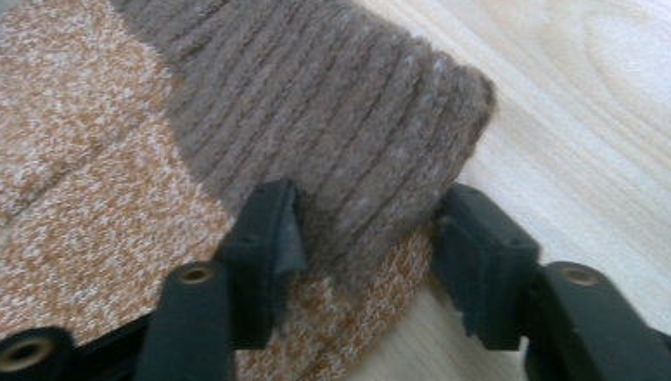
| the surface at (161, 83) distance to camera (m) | 0.12 |
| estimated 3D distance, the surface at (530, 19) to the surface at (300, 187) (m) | 0.11 |
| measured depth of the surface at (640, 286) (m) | 0.10 |
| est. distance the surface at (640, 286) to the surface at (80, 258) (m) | 0.15 |
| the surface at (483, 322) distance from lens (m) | 0.07 |
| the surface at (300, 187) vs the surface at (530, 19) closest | surface at (300, 187) |
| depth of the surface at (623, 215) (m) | 0.10 |
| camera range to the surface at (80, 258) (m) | 0.10 |
